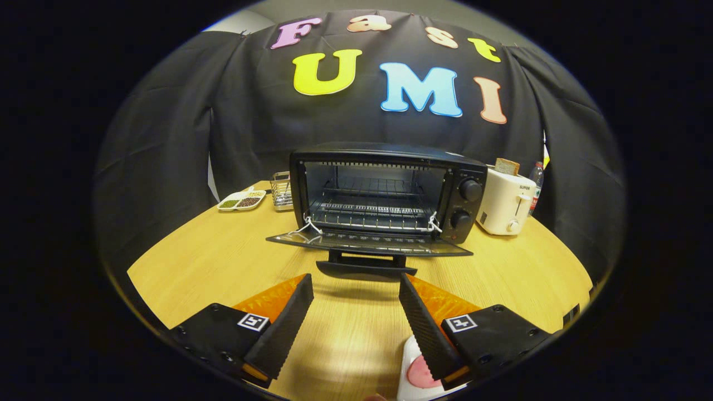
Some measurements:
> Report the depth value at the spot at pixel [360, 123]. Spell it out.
sixty-seven centimetres
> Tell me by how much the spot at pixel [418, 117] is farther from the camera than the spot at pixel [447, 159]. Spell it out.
thirty-eight centimetres
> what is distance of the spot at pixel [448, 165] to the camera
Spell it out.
twenty-six centimetres
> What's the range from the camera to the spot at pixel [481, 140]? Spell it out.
sixty-five centimetres
